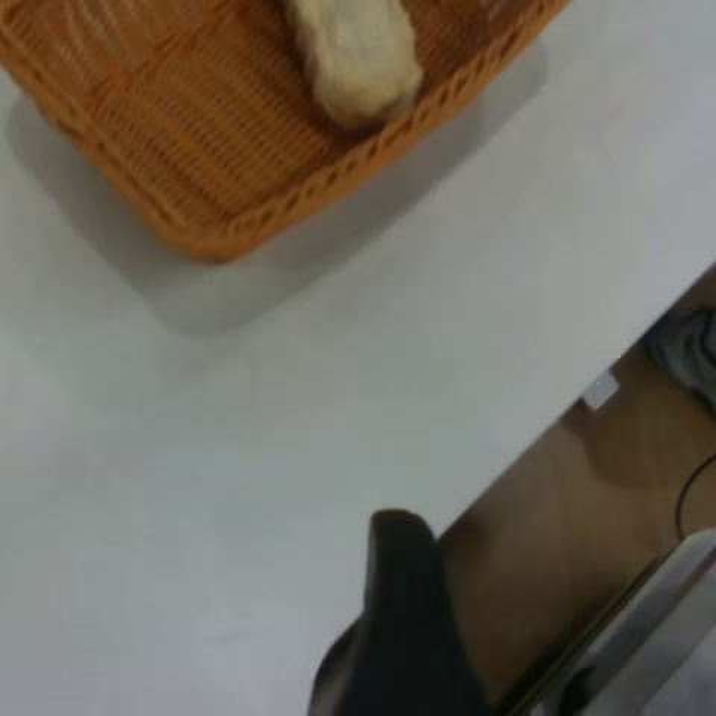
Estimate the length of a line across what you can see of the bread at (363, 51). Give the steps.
Physical size ≈ 6.1 cm
Edge pixels: (307, 69), (413, 37)
Size in pixels = sqrt((413 - 307)^2 + (69 - 37)^2) = 111 px
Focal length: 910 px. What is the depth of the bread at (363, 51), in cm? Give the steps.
Distance = focal length * physical size / size in pixels = 910 * 6.1 / 111 = 50.0 cm
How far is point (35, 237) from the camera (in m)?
0.52
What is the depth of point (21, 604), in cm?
44.2
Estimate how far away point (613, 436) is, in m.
1.39
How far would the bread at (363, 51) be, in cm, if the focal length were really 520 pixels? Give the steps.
Distance = focal length * physical size / size in pixels = 520 * 6.1 / 111 = 28.6 cm
